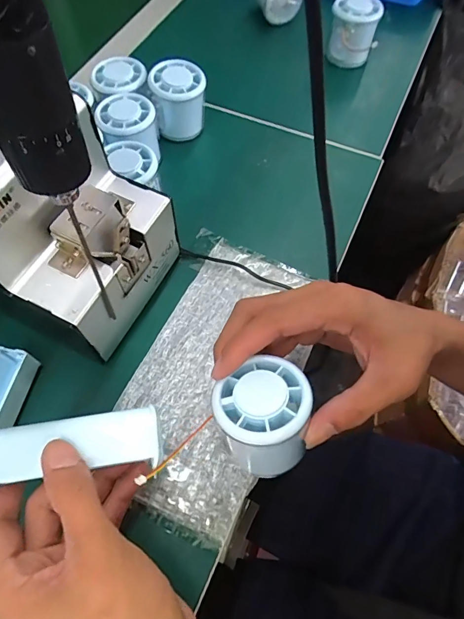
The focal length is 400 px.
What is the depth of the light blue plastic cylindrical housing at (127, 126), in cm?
40.0
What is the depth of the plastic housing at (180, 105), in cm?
42.5
